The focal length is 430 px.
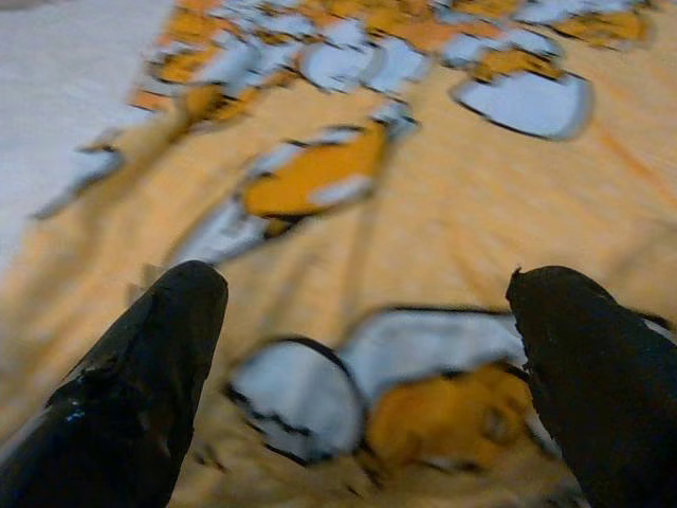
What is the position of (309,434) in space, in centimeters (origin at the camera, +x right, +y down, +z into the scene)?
(-2.0, 12.7, 29.5)

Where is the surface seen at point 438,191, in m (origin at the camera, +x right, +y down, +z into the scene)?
(0.081, -0.048, 0.348)

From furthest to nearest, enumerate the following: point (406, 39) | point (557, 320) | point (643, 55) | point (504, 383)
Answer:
point (406, 39)
point (643, 55)
point (504, 383)
point (557, 320)

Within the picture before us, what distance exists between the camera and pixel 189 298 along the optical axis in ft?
0.277

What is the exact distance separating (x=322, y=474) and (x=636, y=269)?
0.863 feet

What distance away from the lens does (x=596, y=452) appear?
2.78 inches

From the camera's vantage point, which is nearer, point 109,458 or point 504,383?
point 109,458

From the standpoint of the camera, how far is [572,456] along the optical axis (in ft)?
0.253

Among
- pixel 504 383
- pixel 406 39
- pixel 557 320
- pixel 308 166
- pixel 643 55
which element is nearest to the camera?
pixel 557 320

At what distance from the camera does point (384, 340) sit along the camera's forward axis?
295 millimetres

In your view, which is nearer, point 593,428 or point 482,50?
point 593,428

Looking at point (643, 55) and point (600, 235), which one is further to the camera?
point (643, 55)

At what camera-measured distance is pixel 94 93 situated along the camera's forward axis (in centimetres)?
62.1

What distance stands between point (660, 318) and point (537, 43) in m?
0.368

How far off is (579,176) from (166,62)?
56.6 centimetres

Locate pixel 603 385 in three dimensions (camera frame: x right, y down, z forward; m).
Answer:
(0.043, 0.022, 0.069)

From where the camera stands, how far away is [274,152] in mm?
394

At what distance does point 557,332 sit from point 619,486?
2.6 cm

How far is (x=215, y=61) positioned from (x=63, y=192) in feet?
0.900

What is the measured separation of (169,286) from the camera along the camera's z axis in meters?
0.086

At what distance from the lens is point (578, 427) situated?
0.248 feet

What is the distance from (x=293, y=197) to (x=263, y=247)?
0.052m

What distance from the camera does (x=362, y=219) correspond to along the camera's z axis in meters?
0.325
